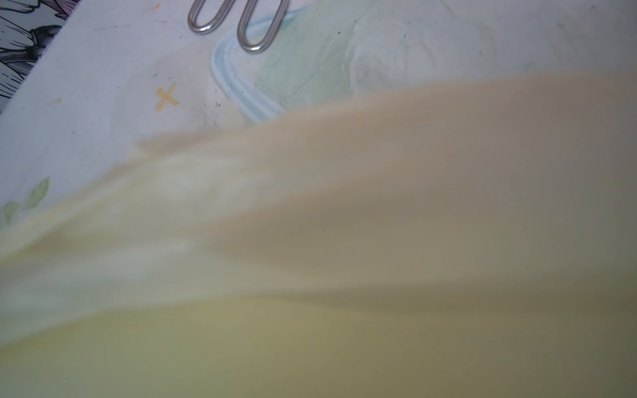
What distance separates the spot at (x=473, y=50) from the spot at (x=413, y=95) in millimetres?

around 40mm

Estimate how far from the lens the spot at (x=252, y=67) is. In millimetres, please.

around 158mm

Report the point-to-point distance between the spot at (x=504, y=19) and the spot at (x=412, y=76). In millimetres, please.

around 56mm

